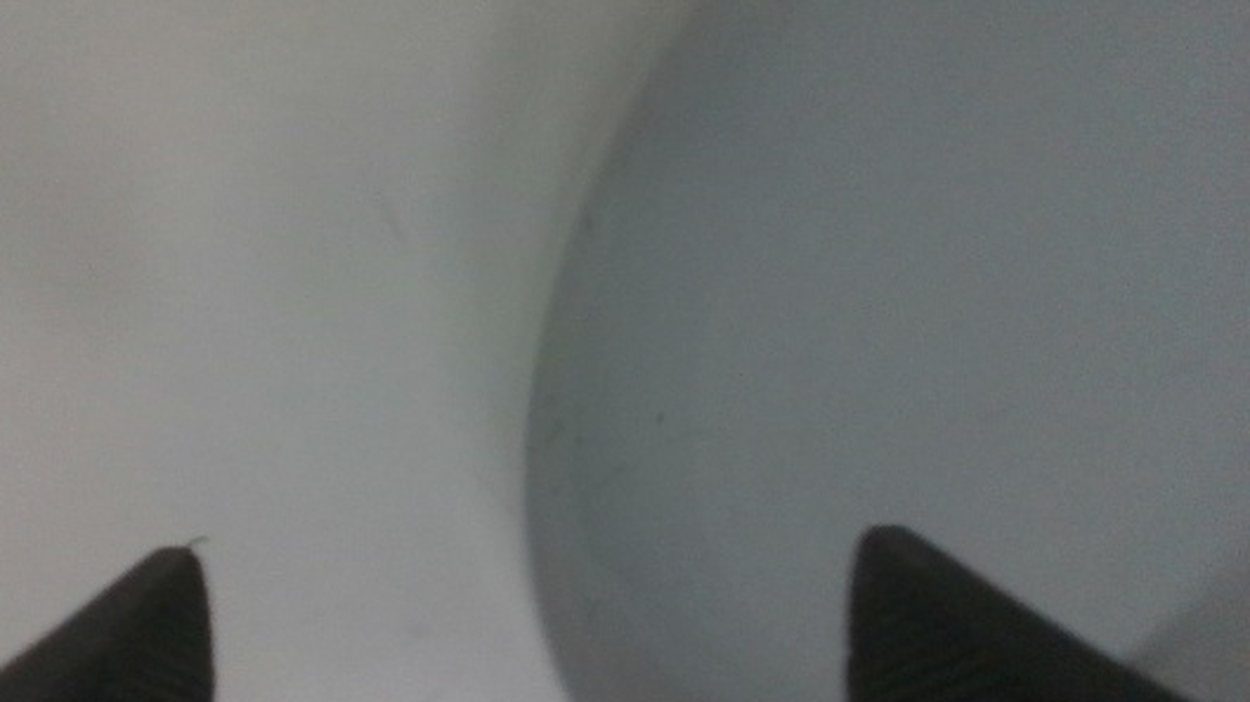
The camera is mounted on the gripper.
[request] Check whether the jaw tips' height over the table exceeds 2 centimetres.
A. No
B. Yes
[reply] B. Yes
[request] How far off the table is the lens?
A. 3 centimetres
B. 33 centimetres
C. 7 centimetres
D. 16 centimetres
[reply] D. 16 centimetres
